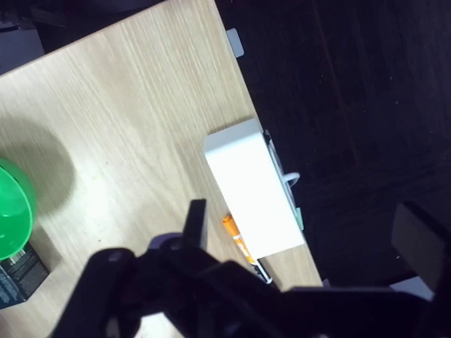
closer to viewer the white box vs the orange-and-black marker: The white box.
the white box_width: 7.6 cm.
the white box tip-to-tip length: 17.8 cm.
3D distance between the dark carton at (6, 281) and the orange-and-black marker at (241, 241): 33.4 cm.
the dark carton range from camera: 48.4 cm.
